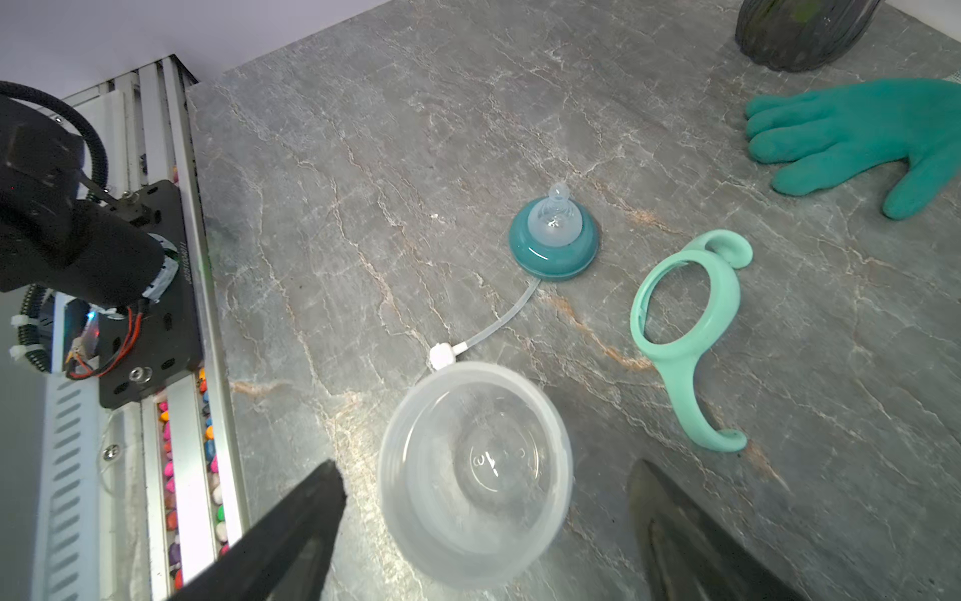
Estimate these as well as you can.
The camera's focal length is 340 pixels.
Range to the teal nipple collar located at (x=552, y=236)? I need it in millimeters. Somewhere near 244 millimeters.
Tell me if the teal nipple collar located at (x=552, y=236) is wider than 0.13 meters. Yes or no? no
